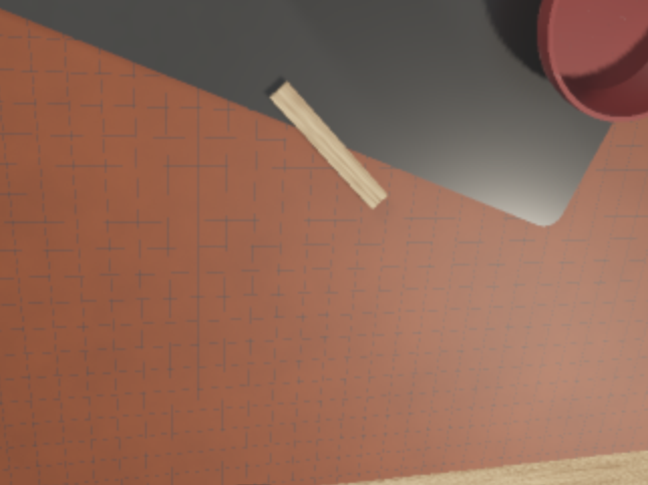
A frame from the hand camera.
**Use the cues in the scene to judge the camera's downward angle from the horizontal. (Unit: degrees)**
64

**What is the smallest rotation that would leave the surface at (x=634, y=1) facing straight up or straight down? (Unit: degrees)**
0

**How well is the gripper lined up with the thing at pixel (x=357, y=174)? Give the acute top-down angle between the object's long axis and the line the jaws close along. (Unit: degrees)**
50

